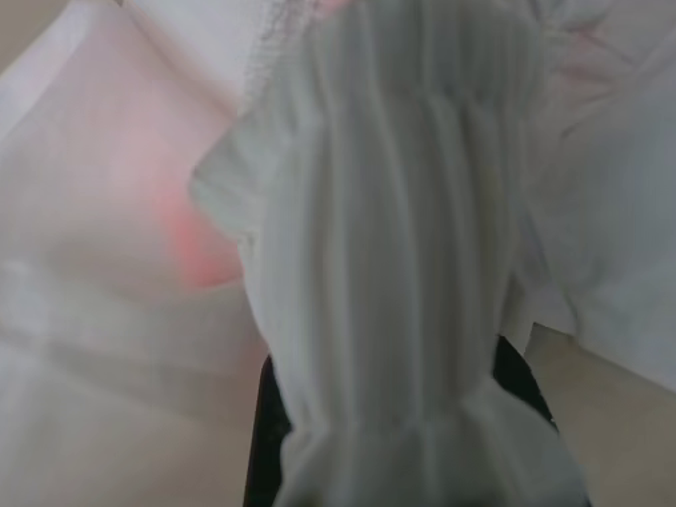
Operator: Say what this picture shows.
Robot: A close-up of a bunched, ridged piece of whitish fabric in front of a black object, with crumpled pale and pink-tinted material behind it.
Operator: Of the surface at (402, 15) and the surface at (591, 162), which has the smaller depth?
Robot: The surface at (402, 15)
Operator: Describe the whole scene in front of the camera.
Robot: A pale, gathered piece of fabric with lengthwise ridges fills the middle of the view, partly covering a black object at the bottom. Thin whitish material with some pinkish-red patches lies crumpled around it, and a plain beige surface shows at the lower right.
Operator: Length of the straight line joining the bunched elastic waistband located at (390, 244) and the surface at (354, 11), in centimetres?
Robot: About 2.8 cm
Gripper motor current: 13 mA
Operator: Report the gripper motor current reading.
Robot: The gripper motor current is 13 mA.
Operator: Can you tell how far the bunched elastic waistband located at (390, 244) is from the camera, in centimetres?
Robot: About 5.8 cm
